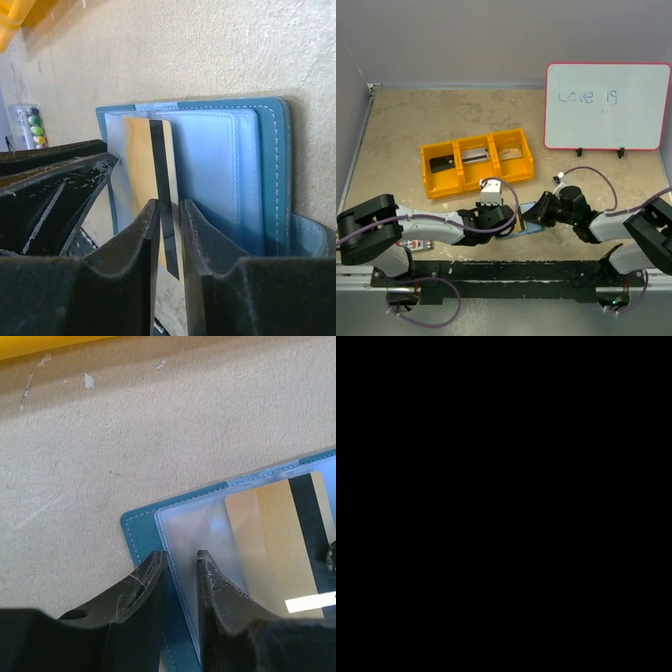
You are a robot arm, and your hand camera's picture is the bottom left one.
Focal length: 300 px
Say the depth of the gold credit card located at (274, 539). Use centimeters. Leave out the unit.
15.3
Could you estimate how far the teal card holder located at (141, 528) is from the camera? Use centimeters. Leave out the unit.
15.4
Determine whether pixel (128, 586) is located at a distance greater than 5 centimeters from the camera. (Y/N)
Y
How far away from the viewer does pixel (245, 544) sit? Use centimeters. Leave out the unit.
15.3
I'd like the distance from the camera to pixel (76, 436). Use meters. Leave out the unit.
0.151
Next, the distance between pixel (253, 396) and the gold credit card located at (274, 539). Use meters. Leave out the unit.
0.077
